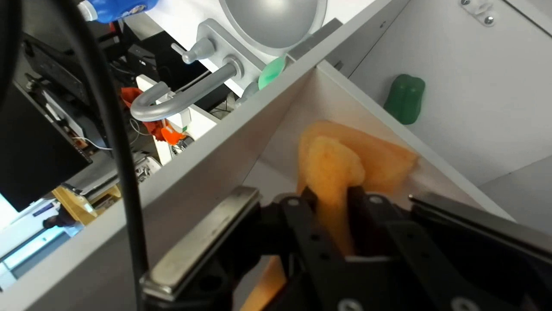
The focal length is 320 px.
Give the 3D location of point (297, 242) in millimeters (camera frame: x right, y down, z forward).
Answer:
(7, 27, 100)

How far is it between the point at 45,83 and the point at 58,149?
0.376 meters

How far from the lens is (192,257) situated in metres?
0.092

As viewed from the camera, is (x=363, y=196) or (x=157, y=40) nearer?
(x=363, y=196)

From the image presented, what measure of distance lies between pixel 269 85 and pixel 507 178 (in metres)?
0.387

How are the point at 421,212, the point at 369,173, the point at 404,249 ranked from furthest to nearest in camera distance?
1. the point at 369,173
2. the point at 421,212
3. the point at 404,249

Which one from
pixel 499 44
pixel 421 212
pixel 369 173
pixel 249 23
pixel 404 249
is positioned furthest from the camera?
pixel 249 23

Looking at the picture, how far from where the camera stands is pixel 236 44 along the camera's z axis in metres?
0.436

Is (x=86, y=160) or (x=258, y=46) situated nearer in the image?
(x=258, y=46)

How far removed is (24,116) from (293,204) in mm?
2162

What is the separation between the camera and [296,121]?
0.231 meters

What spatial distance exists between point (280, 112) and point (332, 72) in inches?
1.67

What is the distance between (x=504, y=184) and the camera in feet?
1.316

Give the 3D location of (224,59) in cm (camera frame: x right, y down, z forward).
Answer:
(-7.3, -13.7, 45.1)

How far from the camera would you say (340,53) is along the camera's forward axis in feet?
0.765

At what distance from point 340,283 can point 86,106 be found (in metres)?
2.113

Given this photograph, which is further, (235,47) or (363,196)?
(235,47)

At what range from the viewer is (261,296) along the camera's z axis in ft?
0.363

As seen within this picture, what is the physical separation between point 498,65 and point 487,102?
0.045m

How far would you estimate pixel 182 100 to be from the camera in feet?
1.281

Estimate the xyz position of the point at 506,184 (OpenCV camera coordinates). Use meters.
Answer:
(0.290, 0.036, 0.398)

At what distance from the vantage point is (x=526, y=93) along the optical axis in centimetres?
34.8

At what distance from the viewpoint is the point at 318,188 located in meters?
0.144
